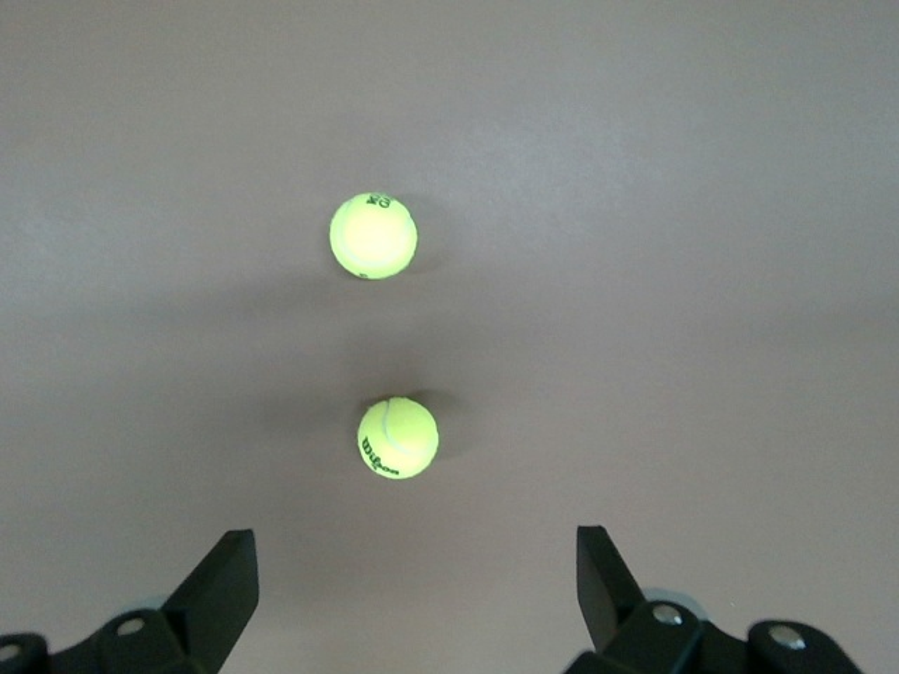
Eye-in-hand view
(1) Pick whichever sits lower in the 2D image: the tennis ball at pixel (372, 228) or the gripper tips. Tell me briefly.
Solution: In the 2D image, the gripper tips appear lower than the tennis ball at pixel (372, 228).
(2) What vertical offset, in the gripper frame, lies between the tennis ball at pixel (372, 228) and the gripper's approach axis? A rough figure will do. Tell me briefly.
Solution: Just 11 cm up.
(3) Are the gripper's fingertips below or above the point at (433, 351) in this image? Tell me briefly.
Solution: The gripper's fingertips appear below the point at (433, 351) in the image.
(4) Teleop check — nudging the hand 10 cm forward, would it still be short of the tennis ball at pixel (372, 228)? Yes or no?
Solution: Yes
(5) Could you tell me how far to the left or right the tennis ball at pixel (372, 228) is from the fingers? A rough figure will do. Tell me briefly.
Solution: Approximately 5 cm left.
